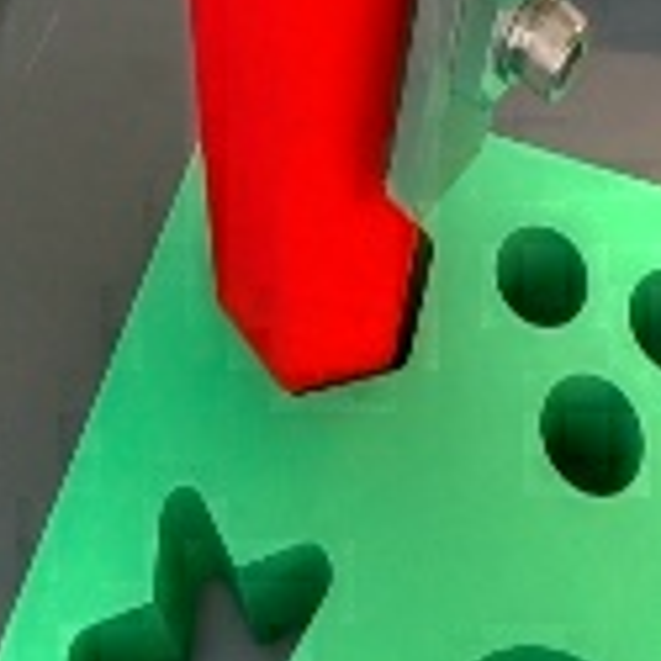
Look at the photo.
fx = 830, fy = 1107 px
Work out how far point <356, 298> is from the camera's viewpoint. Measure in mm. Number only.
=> 169
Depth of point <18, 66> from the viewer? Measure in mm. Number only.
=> 302
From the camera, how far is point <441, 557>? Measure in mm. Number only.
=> 182
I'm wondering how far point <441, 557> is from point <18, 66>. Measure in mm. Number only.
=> 217
